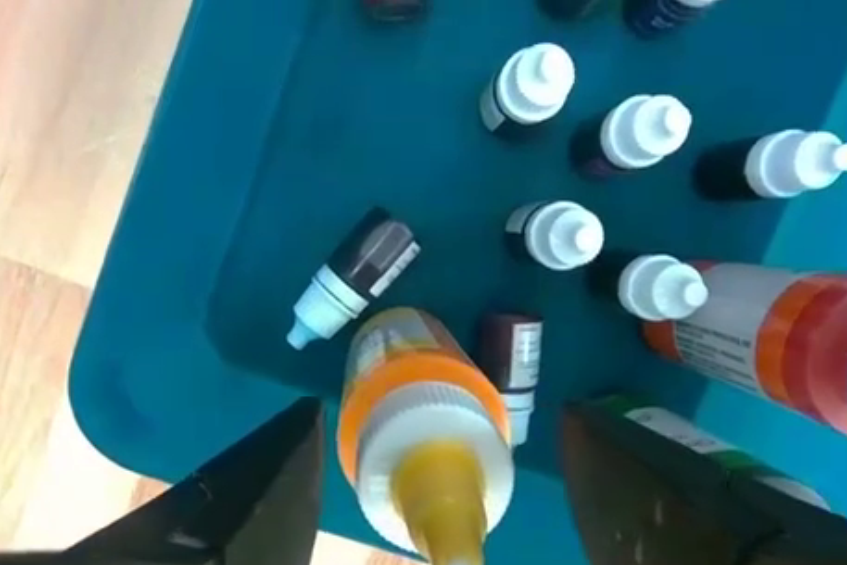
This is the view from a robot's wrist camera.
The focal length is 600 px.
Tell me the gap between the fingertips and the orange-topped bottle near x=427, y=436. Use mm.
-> 12 millimeters.
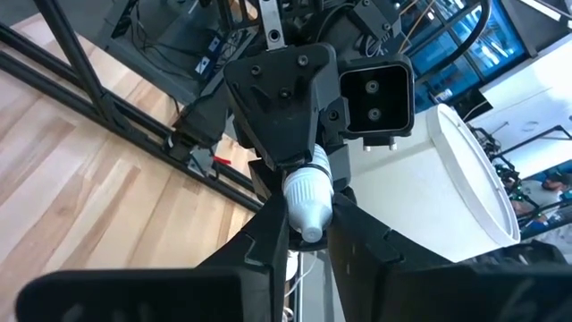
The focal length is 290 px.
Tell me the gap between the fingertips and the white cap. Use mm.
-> 12 millimeters.
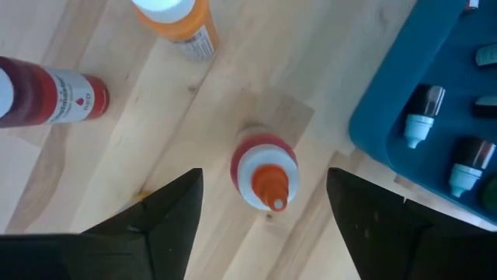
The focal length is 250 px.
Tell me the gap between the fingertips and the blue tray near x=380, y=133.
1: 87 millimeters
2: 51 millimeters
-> 1
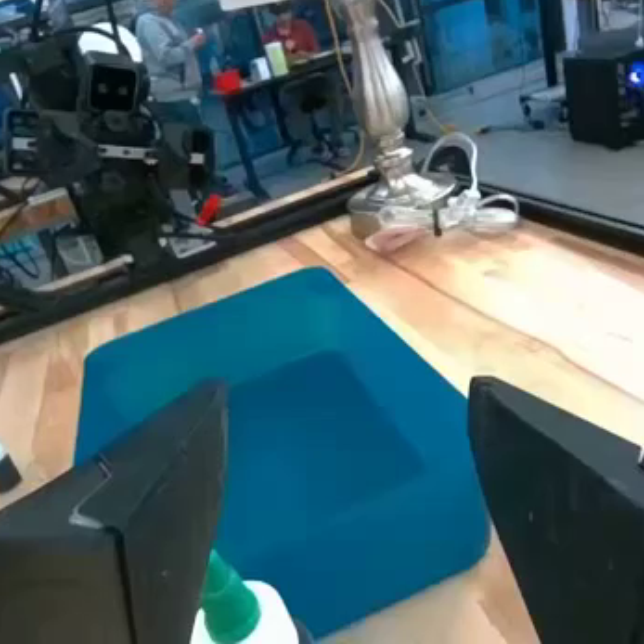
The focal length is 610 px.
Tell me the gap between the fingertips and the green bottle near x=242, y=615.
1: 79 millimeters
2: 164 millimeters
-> 1
